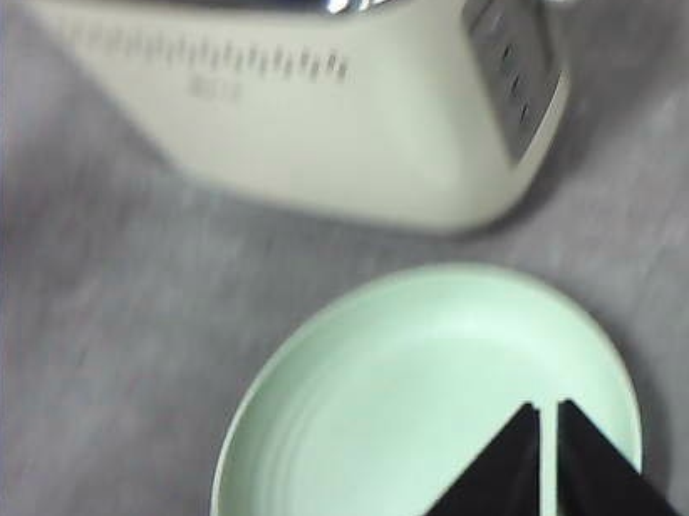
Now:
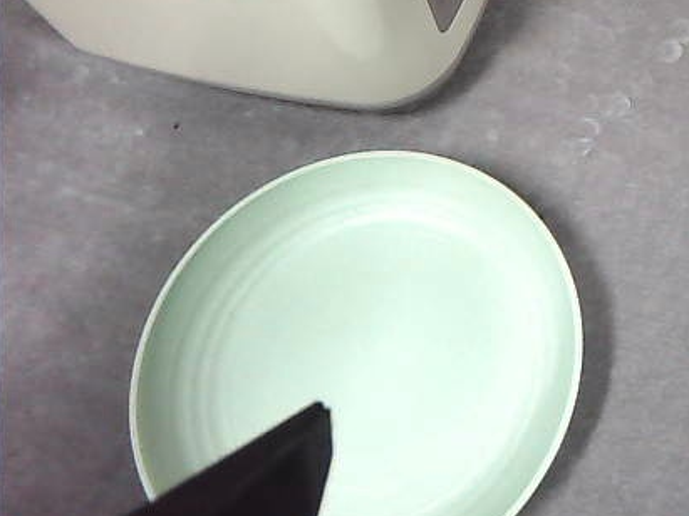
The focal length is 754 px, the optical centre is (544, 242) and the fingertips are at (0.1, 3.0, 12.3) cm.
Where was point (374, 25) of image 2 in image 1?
[454, 162]
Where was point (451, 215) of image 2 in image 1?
[516, 330]
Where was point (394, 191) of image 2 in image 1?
[464, 309]
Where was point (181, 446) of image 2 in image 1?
out of view
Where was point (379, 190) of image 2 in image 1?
[451, 307]
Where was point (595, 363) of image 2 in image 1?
[654, 474]
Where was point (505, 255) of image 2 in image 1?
[567, 368]
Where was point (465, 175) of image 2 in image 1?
[530, 293]
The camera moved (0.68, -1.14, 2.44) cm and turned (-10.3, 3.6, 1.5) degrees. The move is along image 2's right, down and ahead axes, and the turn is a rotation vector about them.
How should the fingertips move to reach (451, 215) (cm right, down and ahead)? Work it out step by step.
In image 1: (516, 330)
Lens distortion: small
With the camera's turn undone = (516, 330) rotated by (10.3, -3.6, -1.5) degrees = (469, 195)
Disparity in y = 195 − 215 = -20 px
Pixels from centre = 195 − 242 = -47 px
Depth = (focal length × move down − pixels from centre × move ahead) / disparity = (754 × (-1.14) − (-47) × 2.44) / (-20) = (-859.56 − (-114.68)) / (-20) = -744.88 / (-20) = 37.2 cm
Right of the camera = (x − centre x) × depth / focal length = (451 − 544) × 37.2 / 754 = -4.6 cm
Down from the camera = (y − centre y) × depth / focal length = (215 − 242) × 37.2 / 754 = -1.3 cm
From the fingertips = (right, down, depth) − fingertips = (-4.6, -1.3, 37.2) − (0.1, 3.0, 12.3) = (-4.7, -4.3, 24.9) cm
Between the fingers? no
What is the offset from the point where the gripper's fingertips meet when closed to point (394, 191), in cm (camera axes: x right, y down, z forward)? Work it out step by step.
In image 1: (464, 309)
Lens distortion: small
With the camera's turn undone = (464, 309) rotated by (10.3, -3.6, -1.5) degrees = (416, 176)
Disparity in x = 416 − 394 = 22 px
Pixels from centre = 416 − 544 = -128 px
Depth = (focal length × move right − pixels from centre × move ahead) / disparity = (754 × 0.68 − (-128) × 2.44) / 22 = (512.72 − (-312.32)) / 22 = 825.04 / 22 = 37.5 cm
Right of the camera = (x − centre x) × depth / focal length = (394 − 544) × 37.5 / 754 = -7.5 cm
Down from the camera = (y − centre y) × depth / focal length = (191 − 242) × 37.5 / 754 = -2.5 cm
From the fingertips = (right, down, depth) − fingertips = (-7.5, -2.5, 37.5) − (0.1, 3.0, 12.3) = (-7.6, -5.5, 25.2) cm
Between the fingers? no
